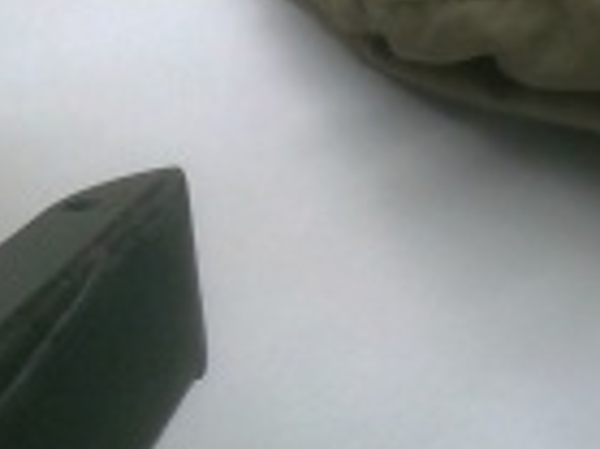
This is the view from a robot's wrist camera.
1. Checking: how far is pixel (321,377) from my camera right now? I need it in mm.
212 millimetres
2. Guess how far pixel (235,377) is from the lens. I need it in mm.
216 millimetres
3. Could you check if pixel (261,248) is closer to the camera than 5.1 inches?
no
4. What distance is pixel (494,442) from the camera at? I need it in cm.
19.0 centimetres
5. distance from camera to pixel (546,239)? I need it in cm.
23.4 centimetres
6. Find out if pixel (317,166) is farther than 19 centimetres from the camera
yes
